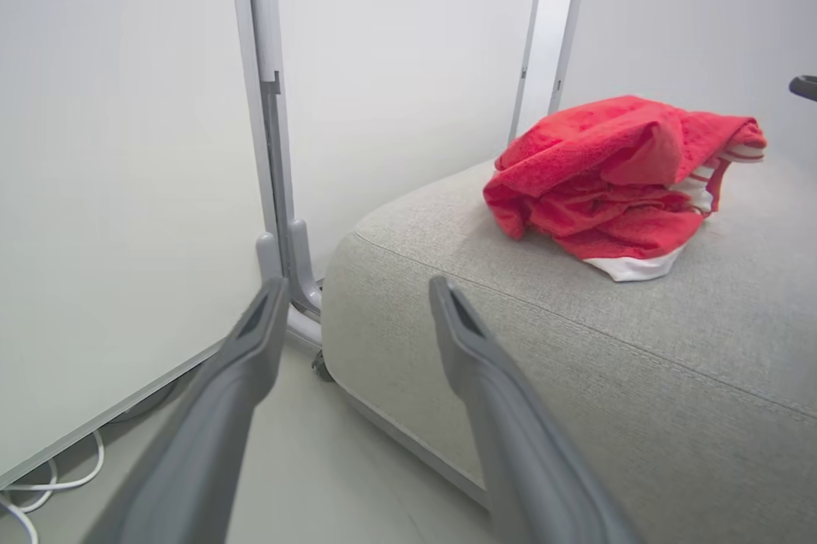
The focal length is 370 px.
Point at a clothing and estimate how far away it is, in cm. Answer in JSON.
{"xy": [605, 174], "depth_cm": 28.9}
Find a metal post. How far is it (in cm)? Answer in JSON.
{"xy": [274, 148], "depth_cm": 63.6}
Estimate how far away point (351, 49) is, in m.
0.703
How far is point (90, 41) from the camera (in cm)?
39.2
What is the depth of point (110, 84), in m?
0.420
